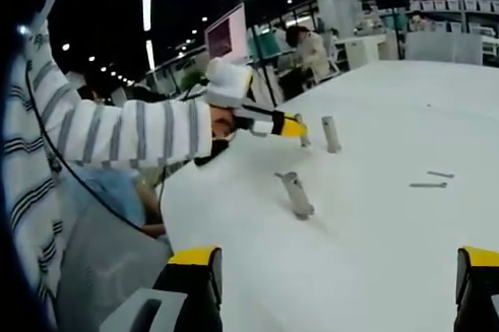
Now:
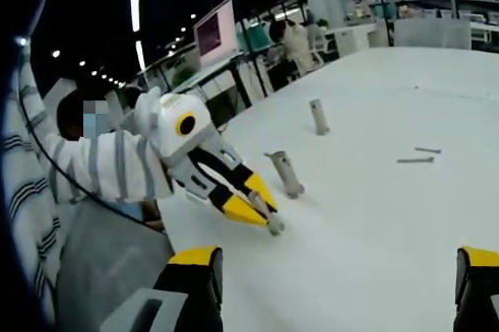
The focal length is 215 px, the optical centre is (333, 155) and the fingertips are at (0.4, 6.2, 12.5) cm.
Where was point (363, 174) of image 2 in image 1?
[374, 197]
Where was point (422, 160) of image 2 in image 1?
[435, 185]
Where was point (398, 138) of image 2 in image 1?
[410, 159]
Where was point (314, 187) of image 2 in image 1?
[323, 207]
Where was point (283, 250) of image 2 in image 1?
[289, 269]
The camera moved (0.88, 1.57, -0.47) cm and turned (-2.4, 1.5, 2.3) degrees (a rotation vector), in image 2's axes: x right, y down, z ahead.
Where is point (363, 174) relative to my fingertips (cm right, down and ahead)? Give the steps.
Same point in image 1: (374, 197)
Lens distortion: too large to triangulate
Depth ≈ 28.6 cm
Right of the camera = (x - centre x) × depth / focal length = (363 - 333) × 28.6 / 215 = 4.0 cm
Down from the camera = (y - centre y) × depth / focal length = (174 - 155) × 28.6 / 215 = 2.5 cm
From the fingertips = (right, down, depth) - fingertips = (4.0, 2.5, 28.6) - (0.4, 6.2, 12.5) = (3.6, -3.7, 16.1) cm
If I closed now, would that point be between the fingertips? no
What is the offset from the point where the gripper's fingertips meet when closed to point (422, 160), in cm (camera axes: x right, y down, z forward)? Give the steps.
Same point in image 1: (435, 185)
Lens distortion: too large to triangulate
Depth ≈ 27.8 cm
Right of the camera ≈ 12.4 cm
Down from the camera ≈ 0.7 cm
From the fingertips = (right, down, depth) - fingertips = (12.4, 0.7, 27.8) - (0.4, 6.2, 12.5) = (12.0, -5.5, 15.3) cm
If I closed now, would that point be between the fingertips? no
